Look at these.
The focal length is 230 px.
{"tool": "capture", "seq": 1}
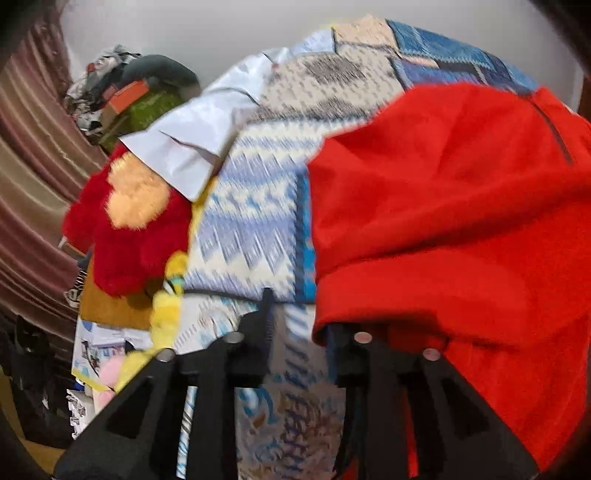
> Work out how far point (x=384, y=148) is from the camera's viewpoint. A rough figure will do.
I'd estimate 183 millimetres.
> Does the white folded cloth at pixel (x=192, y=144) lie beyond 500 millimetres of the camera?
No
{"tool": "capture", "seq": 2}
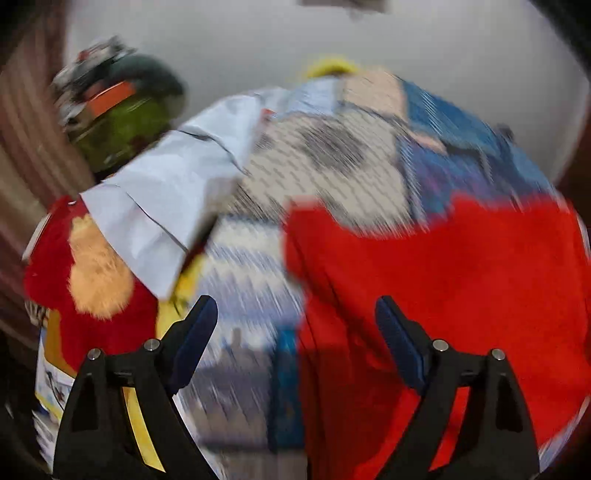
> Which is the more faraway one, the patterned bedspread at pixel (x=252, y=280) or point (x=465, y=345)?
The patterned bedspread at pixel (x=252, y=280), I'd say.
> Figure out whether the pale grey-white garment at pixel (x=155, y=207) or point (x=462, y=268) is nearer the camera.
The nearer one is point (x=462, y=268).
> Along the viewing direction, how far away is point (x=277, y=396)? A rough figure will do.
That's 155 millimetres.
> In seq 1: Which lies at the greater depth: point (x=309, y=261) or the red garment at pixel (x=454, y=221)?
Point (x=309, y=261), I'd say.
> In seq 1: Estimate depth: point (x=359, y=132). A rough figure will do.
It's roughly 190 millimetres from the lens.
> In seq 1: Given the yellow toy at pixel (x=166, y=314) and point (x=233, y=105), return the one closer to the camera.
The yellow toy at pixel (x=166, y=314) is nearer the lens.
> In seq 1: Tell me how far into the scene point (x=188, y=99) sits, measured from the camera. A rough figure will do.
Roughly 1197 millimetres from the viewpoint.
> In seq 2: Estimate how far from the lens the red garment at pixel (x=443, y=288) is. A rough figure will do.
The camera is 171 millimetres from the red garment at pixel (x=443, y=288).
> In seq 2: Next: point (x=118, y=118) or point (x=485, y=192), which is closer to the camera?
point (x=485, y=192)
